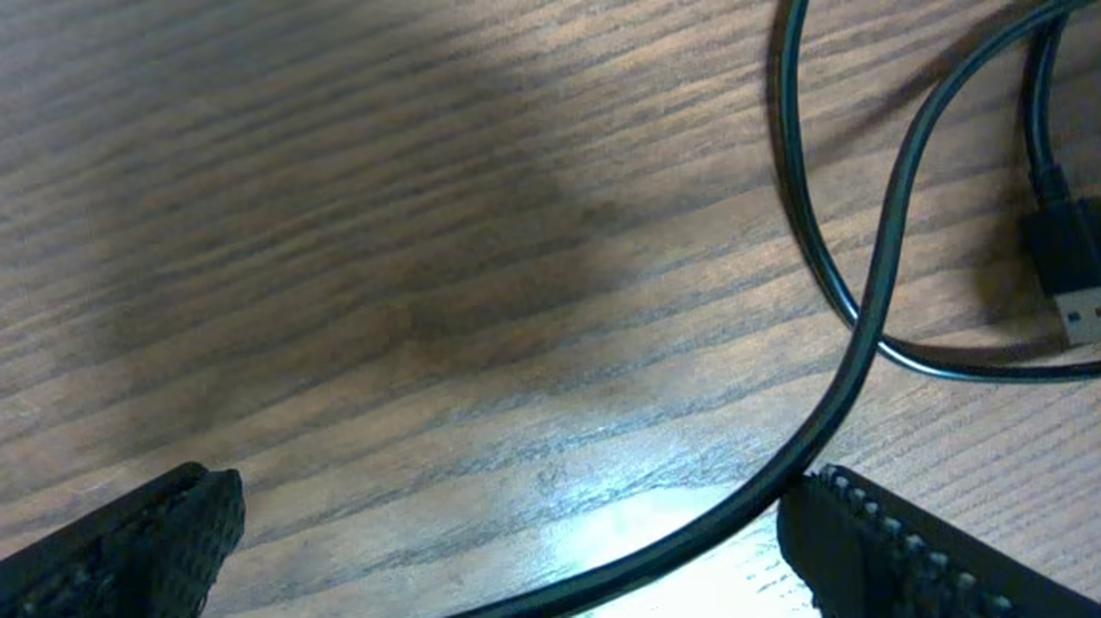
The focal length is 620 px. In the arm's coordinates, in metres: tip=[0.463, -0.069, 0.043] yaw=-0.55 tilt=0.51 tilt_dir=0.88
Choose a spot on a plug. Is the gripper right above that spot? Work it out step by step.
Plug: pixel (1069, 233)
Where the gripper would land: (494, 437)
Gap right in the image ≈ 0.136 m
Gap up in the image ≈ 0.049 m
Image right, in the arm's axes = (cos(yaw), sin(yaw)) = (cos(-0.55), sin(-0.55)) = (0.853, -0.523)
Image up, in the arm's axes = (-sin(yaw), cos(yaw)) = (0.523, 0.853)
Move = gap right * image right + gap up * image up = 0.136 * (0.853, -0.523) + 0.049 * (0.523, 0.853) = (0.142, -0.029) m
Target = tip + move = (0.463, -0.069) + (0.142, -0.029) = (0.605, -0.098) m
Distance to move = sqrt(0.142^2 + (-0.029)^2) = 0.145 m
Lined up (within 0.02 m)? 0.145 >= 0.02, so no
